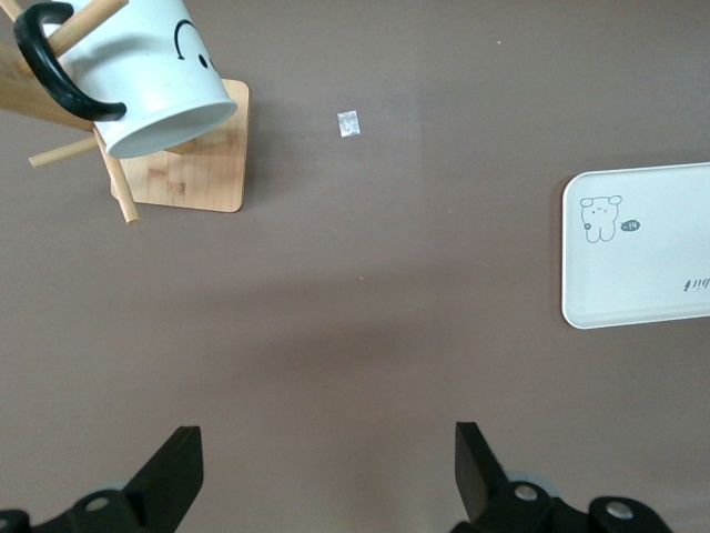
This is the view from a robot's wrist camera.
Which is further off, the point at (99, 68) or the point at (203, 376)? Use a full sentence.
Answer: Measured from the camera, the farther of the point at (99, 68) and the point at (203, 376) is the point at (203, 376).
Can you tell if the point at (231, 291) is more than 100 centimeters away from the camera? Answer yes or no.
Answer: no
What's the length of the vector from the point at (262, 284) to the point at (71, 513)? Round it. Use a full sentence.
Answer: As the crow flies, the point at (262, 284) to the point at (71, 513) is 48 centimeters.
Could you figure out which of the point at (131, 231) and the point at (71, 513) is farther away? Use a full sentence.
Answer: Of the two, the point at (131, 231) and the point at (71, 513), the farther is the point at (131, 231).
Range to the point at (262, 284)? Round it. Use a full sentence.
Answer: The point at (262, 284) has a depth from the camera of 57 centimeters.
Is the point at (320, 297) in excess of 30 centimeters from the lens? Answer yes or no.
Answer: yes
